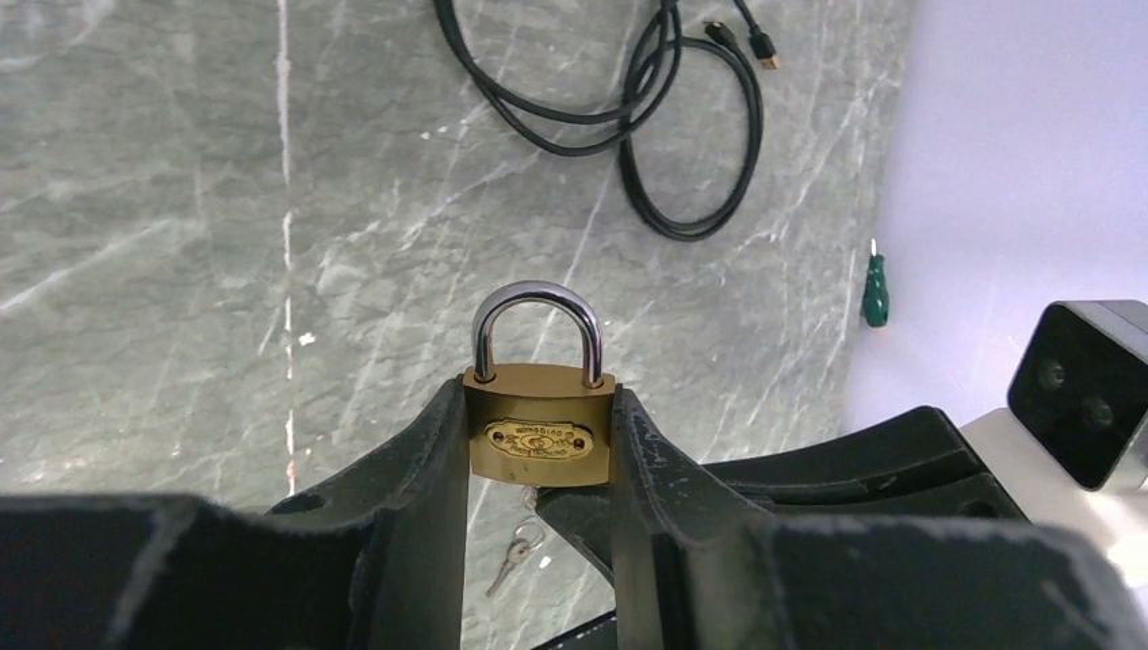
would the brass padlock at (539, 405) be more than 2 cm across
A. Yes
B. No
A
